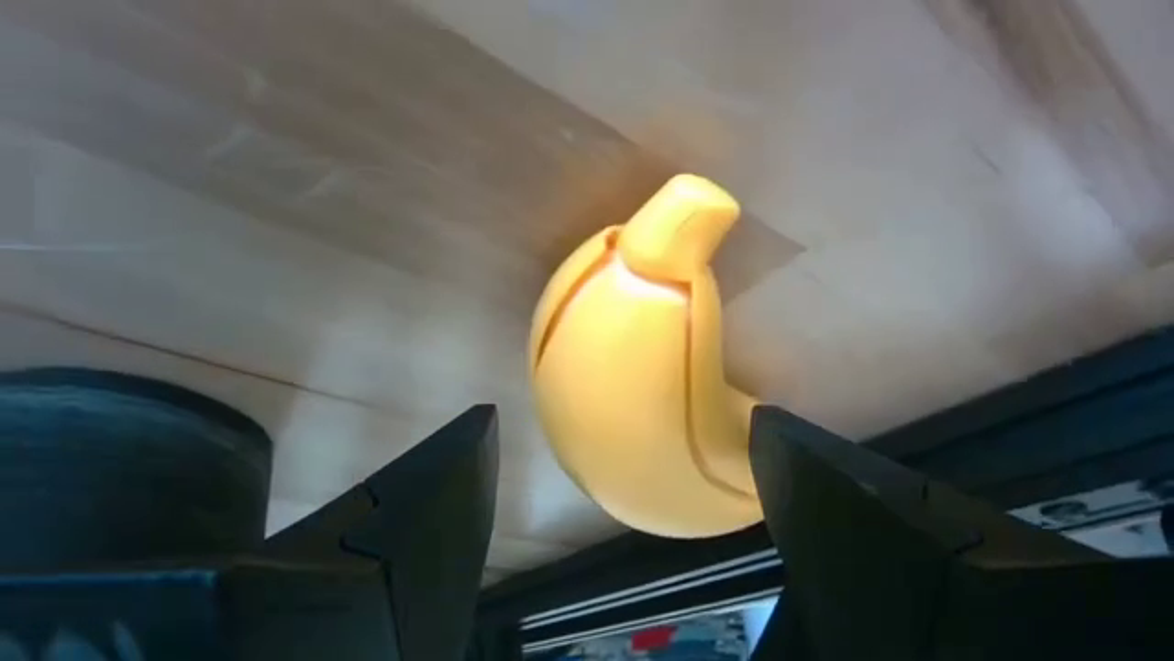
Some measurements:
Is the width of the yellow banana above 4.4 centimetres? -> Nope.
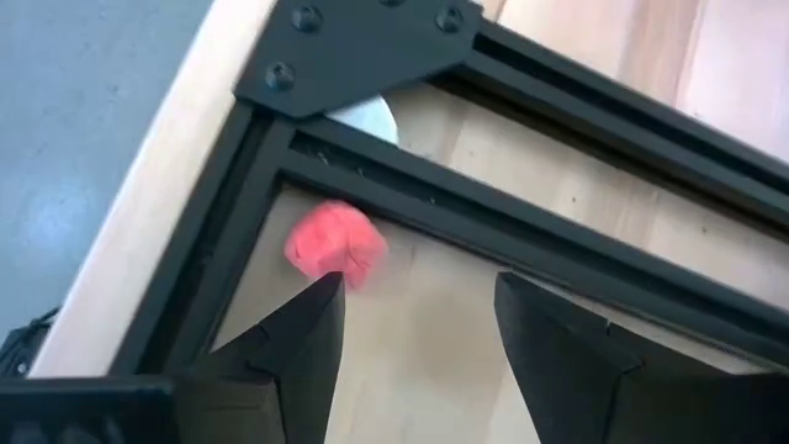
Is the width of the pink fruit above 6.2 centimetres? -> Nope.
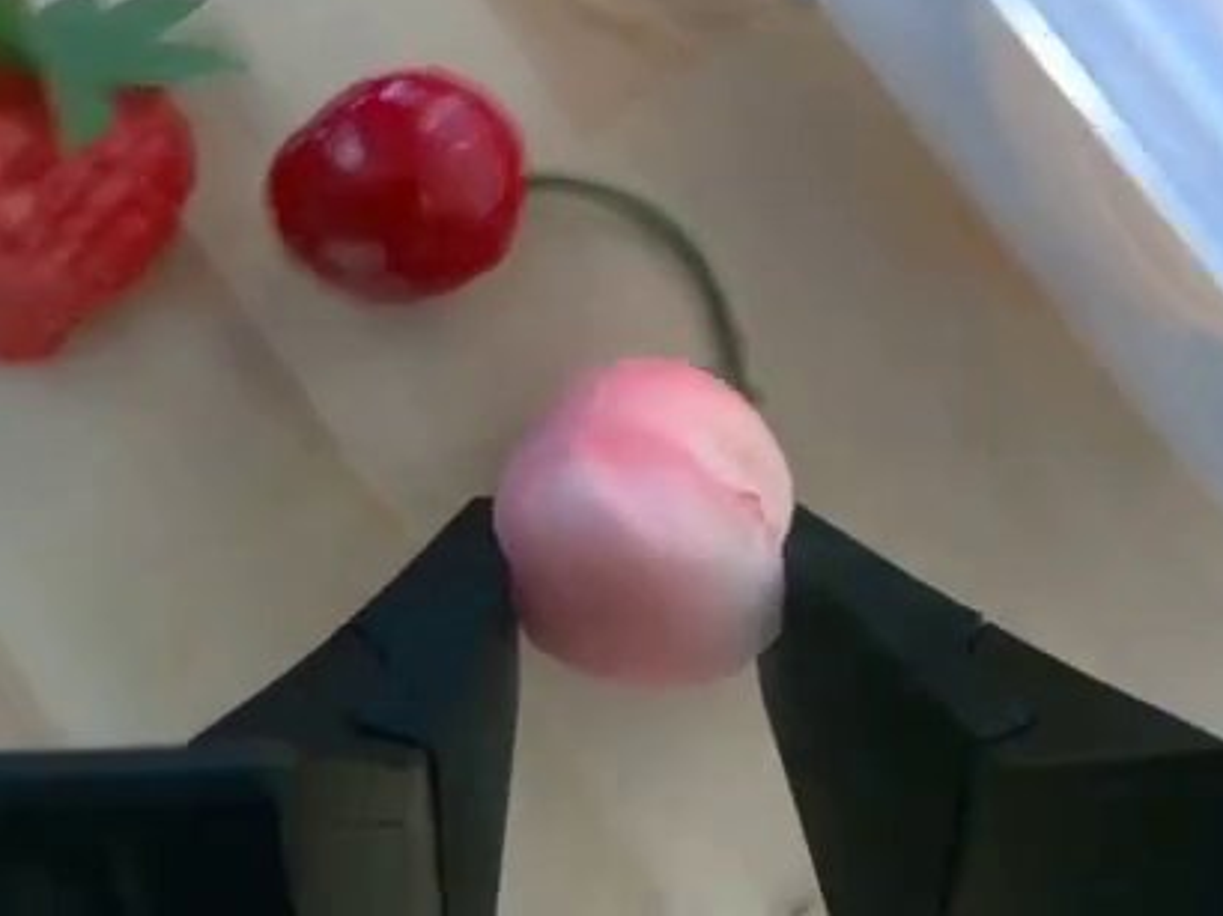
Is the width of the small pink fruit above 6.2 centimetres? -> Nope.
